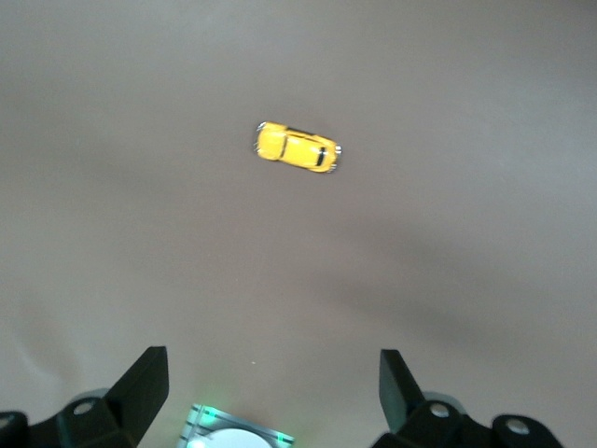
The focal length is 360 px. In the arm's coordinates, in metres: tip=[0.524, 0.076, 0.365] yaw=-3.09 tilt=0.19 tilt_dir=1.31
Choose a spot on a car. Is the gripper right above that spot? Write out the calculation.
Car: pixel (297, 147)
Spot straight below the gripper: (305, 192)
Offset right in the picture: about -0.009 m
Offset up in the picture: about 0.066 m
Picture right, in the arm's axes = (cos(yaw), sin(yaw)) = (cos(-3.09), sin(-3.09)) = (-0.999, -0.052)
Picture up, in the arm's axes = (-sin(yaw), cos(yaw)) = (0.052, -0.999)
Move = offset right * picture right + offset up * picture up = -0.009 * (-0.999, -0.052) + 0.066 * (0.052, -0.999) = (0.012, -0.065) m
Goal = tip + move = (0.524, 0.076) + (0.012, -0.065) = (0.536, 0.011) m
Length of the move = sqrt(0.012^2 + (-0.065)^2) = 0.066 m
Lined up (within 0.02 m)? 0.066 >= 0.02, so no
